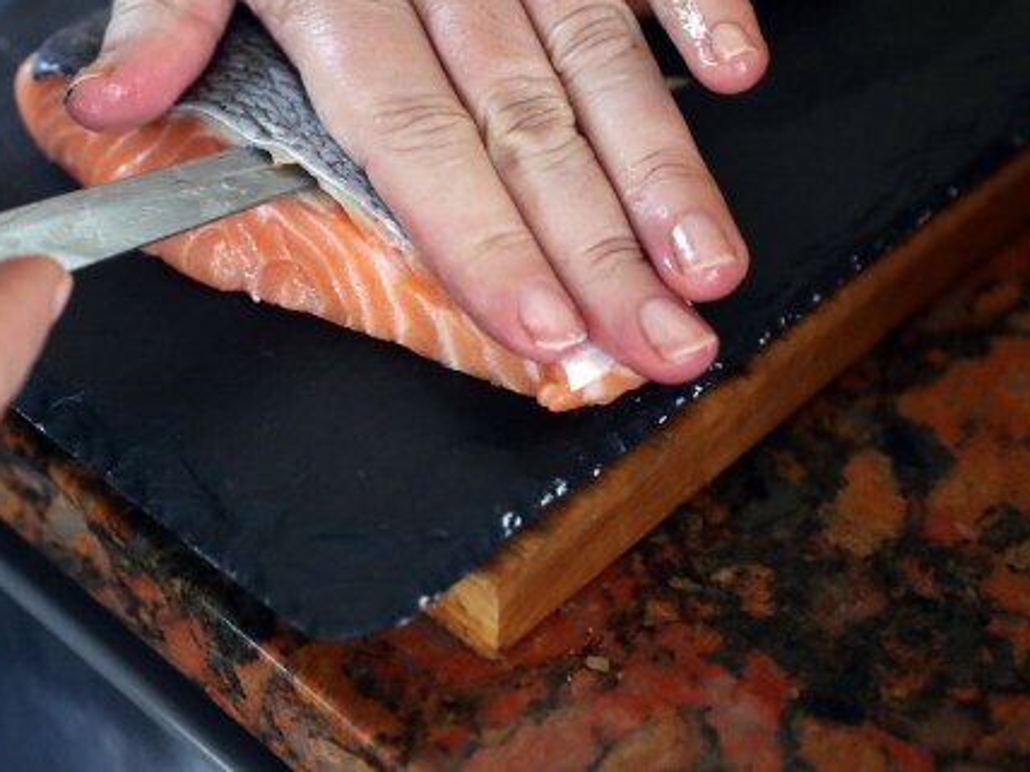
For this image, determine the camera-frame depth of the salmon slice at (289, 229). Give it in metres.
0.524 m

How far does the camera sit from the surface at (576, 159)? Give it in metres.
0.524 m

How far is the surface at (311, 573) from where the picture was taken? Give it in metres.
0.489 m

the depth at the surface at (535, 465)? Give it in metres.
0.501 m

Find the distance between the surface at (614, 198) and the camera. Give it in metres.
0.520 m

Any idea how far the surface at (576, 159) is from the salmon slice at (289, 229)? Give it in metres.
0.055 m

